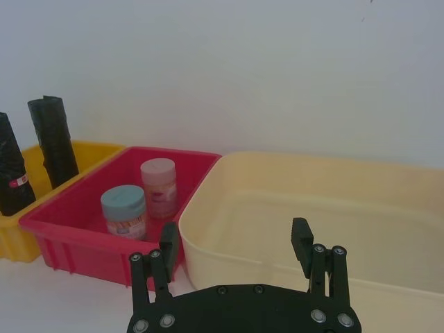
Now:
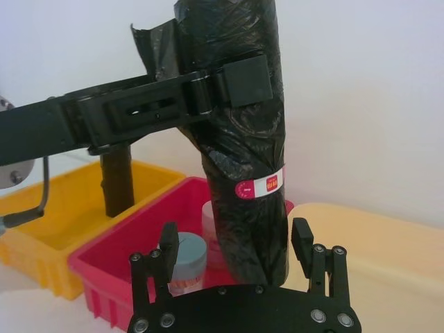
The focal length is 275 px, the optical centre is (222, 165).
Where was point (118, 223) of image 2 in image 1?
[64, 189]
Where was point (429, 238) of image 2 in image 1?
[329, 165]
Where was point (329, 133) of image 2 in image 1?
[246, 91]
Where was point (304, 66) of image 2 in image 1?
[217, 34]
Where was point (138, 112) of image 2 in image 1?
moved
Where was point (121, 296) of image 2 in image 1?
[73, 238]
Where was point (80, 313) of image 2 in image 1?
[41, 270]
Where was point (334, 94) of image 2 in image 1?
[244, 57]
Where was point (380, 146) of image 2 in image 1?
[287, 97]
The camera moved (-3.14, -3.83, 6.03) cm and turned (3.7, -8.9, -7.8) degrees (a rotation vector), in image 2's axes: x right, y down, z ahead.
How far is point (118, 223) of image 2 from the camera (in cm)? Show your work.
Same point in image 1: (64, 189)
Lens distortion: small
With the camera's turn undone = (64, 189) rotated by (-3.7, 8.9, 7.8) degrees = (113, 187)
Disparity in y = 187 - 223 = -36 px
Pixels from centre = 187 - 165 = 22 px
Depth = (focal length * move down - pixels from centre * move ahead) / disparity = (275 * (-3.83) - 22 * 6.03) / (-36) = (-1053.25 - 132.66) / (-36) = -1185.91 / (-36) = 32.9 cm
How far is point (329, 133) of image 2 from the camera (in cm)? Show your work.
Same point in image 1: (246, 91)
Lens distortion: small
With the camera's turn undone = (246, 91) rotated by (-3.7, 8.9, 7.8) degrees = (298, 115)
Disparity in x = 298 - 329 = -31 px
Pixels from centre = 298 - 222 = 76 px
Depth = (focal length * move right - pixels from centre * move ahead) / disparity = (275 * (-3.14) - 76 * 6.03) / (-31) = (-863.5 - 458.28) / (-31) = -1321.78 / (-31) = 42.6 cm
